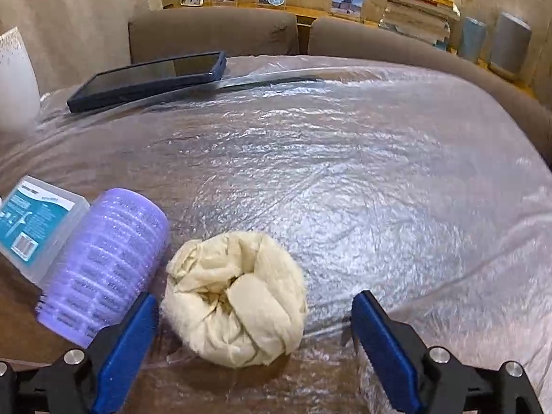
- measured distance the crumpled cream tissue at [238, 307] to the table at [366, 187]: 11.1 centimetres
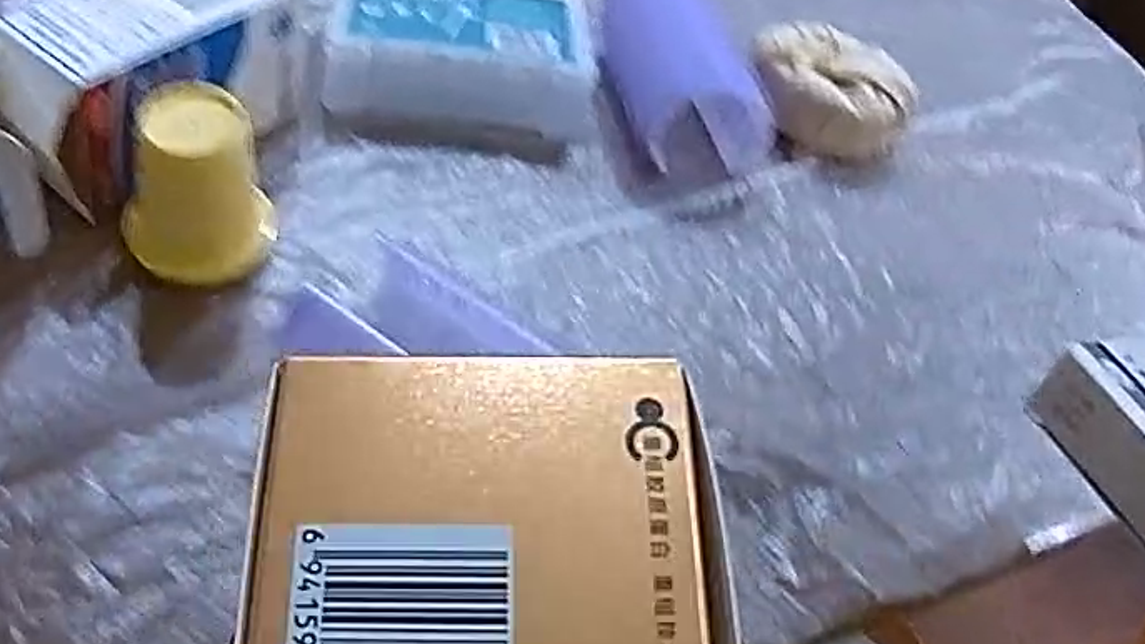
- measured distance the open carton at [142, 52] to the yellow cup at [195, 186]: 4.0 centimetres
